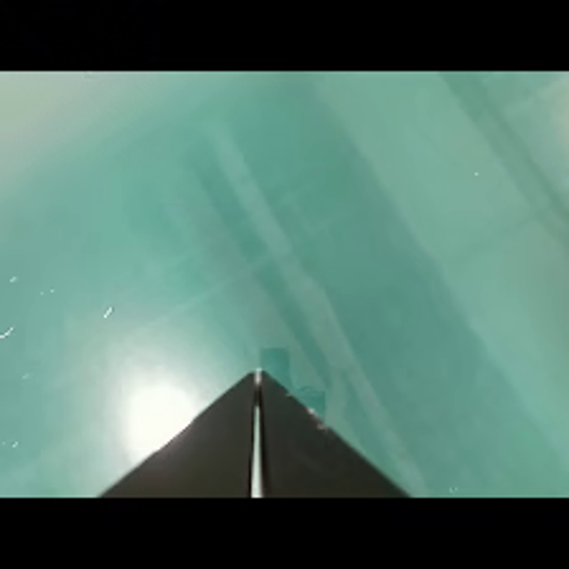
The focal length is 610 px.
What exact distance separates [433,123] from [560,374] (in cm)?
20.3

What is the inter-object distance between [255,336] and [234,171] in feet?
0.413

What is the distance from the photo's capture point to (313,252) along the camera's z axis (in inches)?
17.61

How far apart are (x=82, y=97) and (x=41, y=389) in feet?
0.742

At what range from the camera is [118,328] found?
0.446m

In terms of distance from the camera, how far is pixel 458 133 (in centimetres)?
45.5

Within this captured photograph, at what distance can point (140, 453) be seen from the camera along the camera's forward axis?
431 millimetres

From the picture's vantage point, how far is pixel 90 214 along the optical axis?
0.461 m

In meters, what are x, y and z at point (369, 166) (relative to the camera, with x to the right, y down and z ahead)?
(0.078, -0.096, 0.456)

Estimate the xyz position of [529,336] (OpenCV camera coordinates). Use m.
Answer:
(0.185, 0.030, 0.428)

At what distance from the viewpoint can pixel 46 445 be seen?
435 mm

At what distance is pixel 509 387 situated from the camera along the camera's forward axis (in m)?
0.423

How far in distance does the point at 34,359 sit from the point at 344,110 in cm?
29.7

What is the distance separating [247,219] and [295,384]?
12.7 centimetres

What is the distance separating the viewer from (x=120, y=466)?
0.430 metres

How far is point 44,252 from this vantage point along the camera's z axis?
45.7 cm

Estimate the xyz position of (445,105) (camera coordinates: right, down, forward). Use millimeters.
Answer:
(136, -142, 459)

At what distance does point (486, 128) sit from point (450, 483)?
259mm
